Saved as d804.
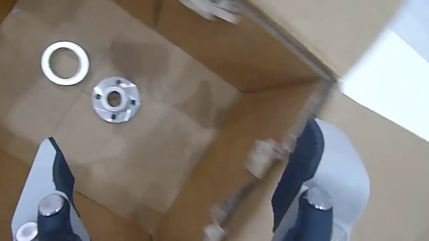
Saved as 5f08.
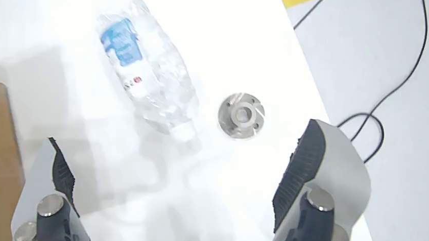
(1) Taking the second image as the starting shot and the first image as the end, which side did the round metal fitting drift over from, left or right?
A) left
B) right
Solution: B
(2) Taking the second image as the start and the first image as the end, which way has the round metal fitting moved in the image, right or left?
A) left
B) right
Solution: A
